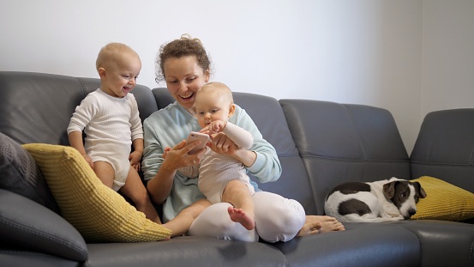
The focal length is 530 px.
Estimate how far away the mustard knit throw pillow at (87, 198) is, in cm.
140.6
